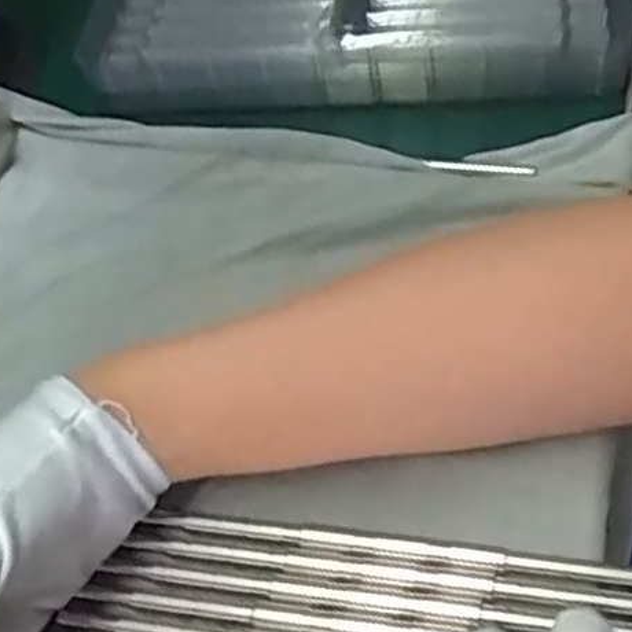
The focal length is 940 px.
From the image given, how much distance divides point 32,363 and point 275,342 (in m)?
0.14

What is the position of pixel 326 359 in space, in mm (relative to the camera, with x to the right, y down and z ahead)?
(4, 14, 315)

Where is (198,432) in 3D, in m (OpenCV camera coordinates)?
(-0.040, 0.040, 0.328)

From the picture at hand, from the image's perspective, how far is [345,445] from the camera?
33.4 cm

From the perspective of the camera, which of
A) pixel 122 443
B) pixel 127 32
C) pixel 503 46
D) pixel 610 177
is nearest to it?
pixel 122 443

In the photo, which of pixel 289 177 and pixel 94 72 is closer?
pixel 289 177

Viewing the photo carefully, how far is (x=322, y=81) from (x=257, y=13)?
59 millimetres

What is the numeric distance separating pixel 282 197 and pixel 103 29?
16.2cm

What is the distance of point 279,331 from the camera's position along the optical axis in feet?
1.02

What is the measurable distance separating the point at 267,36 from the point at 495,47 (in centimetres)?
11.6

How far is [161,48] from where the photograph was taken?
0.49m

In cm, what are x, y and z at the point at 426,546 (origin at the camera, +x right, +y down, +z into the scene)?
(3.9, 8.2, 33.3)

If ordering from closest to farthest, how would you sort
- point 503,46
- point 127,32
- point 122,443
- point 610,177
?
1. point 122,443
2. point 610,177
3. point 503,46
4. point 127,32

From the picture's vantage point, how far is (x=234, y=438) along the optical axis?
33.0cm

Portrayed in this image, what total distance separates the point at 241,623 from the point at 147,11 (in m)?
0.34

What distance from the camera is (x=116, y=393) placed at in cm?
32.1

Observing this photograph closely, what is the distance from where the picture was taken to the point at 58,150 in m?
0.49

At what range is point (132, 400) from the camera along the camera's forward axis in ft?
1.06

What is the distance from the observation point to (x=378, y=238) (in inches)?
16.26

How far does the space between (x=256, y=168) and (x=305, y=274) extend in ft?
0.22

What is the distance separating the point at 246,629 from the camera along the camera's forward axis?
1.073 ft

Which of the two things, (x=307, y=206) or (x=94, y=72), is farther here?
(x=94, y=72)

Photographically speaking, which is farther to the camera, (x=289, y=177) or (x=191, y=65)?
(x=191, y=65)
